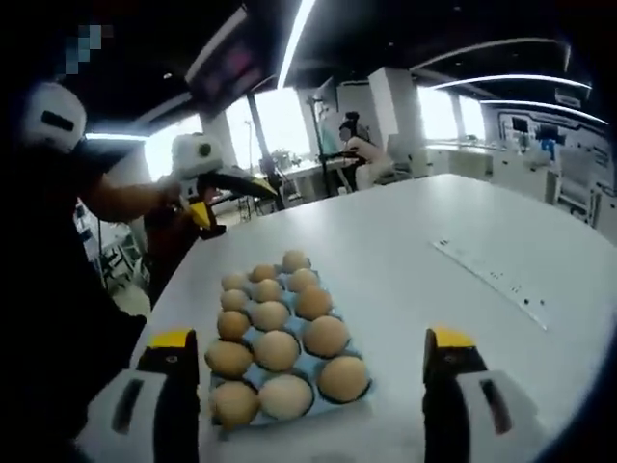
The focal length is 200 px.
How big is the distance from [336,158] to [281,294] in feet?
6.860

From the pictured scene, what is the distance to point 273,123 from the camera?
3.686m

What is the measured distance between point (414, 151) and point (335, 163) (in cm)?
195.6

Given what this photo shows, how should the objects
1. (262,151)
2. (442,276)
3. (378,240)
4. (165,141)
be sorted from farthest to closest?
(165,141) > (262,151) > (378,240) > (442,276)

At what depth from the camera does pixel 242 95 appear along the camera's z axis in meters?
0.617

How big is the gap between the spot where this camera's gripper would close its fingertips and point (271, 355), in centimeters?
6.7

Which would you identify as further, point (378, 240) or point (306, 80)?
point (306, 80)

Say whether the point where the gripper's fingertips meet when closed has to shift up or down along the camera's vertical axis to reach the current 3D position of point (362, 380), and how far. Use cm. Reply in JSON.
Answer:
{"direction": "down", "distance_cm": 5.3}

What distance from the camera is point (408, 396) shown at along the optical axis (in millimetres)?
102

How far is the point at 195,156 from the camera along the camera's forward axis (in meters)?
0.261

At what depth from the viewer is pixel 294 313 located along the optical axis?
21.4 cm

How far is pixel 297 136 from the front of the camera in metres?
3.857

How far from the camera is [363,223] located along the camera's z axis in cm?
47.9

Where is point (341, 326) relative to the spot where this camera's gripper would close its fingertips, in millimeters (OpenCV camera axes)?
(16, 25, 42)

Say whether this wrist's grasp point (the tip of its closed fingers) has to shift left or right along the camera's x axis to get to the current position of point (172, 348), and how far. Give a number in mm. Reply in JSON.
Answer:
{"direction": "left", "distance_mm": 78}

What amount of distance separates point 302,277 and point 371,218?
0.314 meters

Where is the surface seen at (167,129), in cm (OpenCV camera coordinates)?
(-318.9, -239.8, 317.4)

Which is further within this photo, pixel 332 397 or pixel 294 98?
pixel 294 98

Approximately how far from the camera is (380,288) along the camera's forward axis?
0.855 feet

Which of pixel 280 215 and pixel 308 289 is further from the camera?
pixel 280 215

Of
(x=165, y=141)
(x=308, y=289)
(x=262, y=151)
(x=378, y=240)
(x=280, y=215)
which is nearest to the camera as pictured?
(x=308, y=289)

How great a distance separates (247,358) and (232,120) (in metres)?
4.658

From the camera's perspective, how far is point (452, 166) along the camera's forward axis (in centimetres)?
237.3

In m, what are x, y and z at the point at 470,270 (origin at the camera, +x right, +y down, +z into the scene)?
(0.244, 0.050, 0.236)

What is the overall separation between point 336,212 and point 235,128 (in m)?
4.202

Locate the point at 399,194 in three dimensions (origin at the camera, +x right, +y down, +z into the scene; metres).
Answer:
(0.303, -0.149, 0.638)

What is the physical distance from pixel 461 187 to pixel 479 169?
2305 mm
